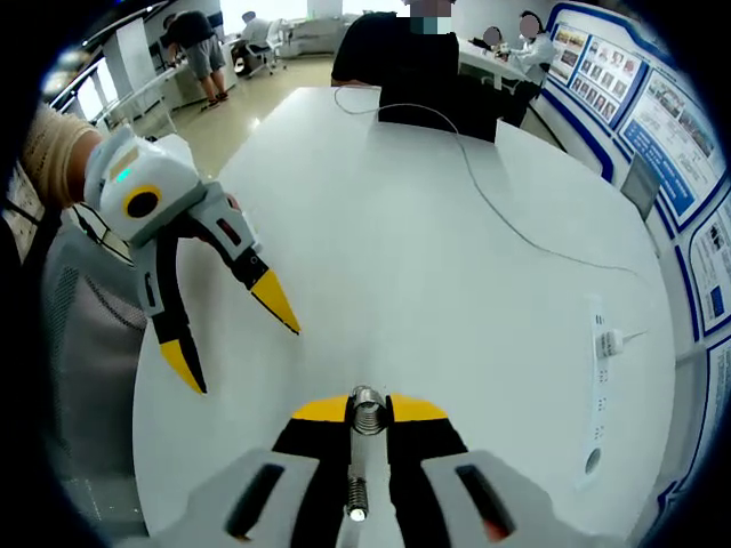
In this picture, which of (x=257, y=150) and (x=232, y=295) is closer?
(x=232, y=295)

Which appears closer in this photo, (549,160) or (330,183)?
(330,183)

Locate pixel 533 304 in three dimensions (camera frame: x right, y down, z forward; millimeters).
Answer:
(188, 25, 229)

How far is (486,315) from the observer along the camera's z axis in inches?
8.69

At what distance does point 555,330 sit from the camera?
218 millimetres

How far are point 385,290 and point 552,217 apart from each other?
0.305 metres

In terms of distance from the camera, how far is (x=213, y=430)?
0.155 meters

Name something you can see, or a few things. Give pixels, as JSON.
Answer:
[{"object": "spring", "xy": [366, 412]}]

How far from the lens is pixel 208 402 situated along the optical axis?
0.166 m

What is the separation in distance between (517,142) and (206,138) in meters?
2.294

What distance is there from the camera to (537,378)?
195 mm

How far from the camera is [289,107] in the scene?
0.367m

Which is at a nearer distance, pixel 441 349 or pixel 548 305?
pixel 441 349

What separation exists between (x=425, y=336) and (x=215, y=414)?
211 mm

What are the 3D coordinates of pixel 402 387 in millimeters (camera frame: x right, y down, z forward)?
(28, 90, 189)

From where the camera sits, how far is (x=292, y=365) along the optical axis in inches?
7.50

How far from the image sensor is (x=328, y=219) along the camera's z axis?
253mm

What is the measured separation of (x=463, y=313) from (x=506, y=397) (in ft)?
0.323
